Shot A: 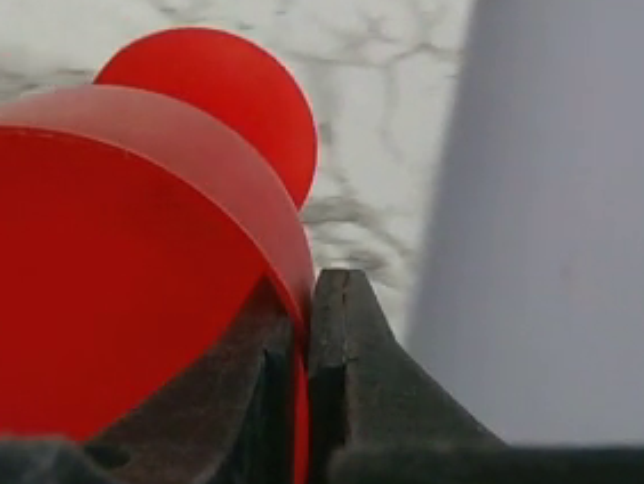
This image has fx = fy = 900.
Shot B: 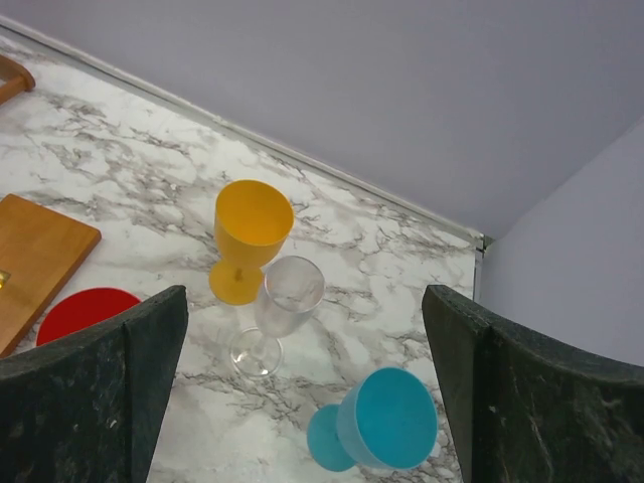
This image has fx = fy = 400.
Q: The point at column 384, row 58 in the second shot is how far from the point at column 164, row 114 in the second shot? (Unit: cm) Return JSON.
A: {"value_cm": 37.6}
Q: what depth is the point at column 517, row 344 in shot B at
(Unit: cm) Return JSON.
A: {"value_cm": 8.6}
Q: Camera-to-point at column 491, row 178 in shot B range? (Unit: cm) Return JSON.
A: {"value_cm": 65.8}
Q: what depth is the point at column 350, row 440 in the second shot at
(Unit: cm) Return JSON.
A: {"value_cm": 36.0}
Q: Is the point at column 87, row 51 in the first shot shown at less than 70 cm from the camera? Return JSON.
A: {"value": true}
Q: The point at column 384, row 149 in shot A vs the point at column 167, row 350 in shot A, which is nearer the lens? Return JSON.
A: {"value": "point at column 167, row 350 in shot A"}
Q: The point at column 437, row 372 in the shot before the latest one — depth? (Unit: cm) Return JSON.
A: {"value_cm": 54.8}
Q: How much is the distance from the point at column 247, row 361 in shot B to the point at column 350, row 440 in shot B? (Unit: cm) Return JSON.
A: {"value_cm": 18.5}
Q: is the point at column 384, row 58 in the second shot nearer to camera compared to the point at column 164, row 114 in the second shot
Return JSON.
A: {"value": true}
